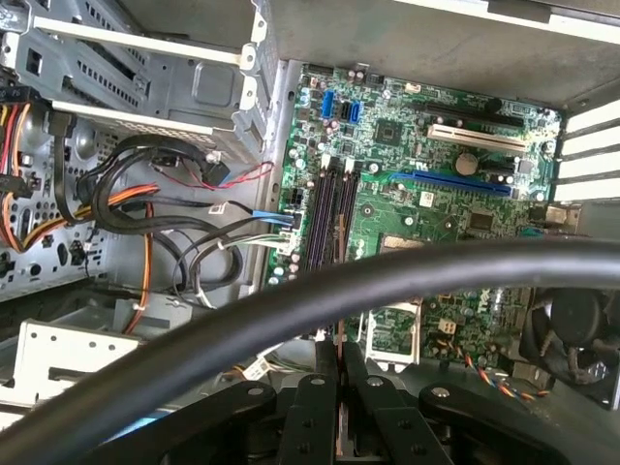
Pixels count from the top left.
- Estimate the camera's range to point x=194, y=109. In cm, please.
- Approximately 34.9 cm
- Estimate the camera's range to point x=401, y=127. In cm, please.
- Approximately 34.0 cm
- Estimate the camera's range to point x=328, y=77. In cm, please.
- Approximately 33.6 cm
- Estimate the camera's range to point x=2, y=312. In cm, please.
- Approximately 21.7 cm
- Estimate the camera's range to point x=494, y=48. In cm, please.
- Approximately 27.0 cm
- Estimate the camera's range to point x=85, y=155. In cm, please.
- Approximately 28.9 cm
